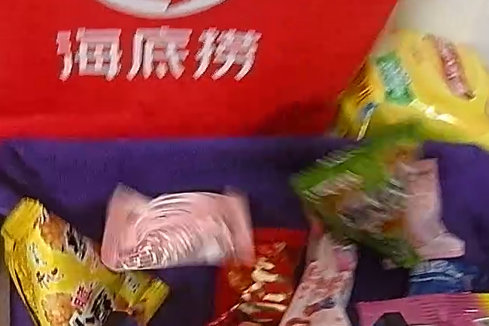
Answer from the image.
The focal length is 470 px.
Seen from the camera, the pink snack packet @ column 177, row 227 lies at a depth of 0.23 m.
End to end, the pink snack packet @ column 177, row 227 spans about 0.07 m.
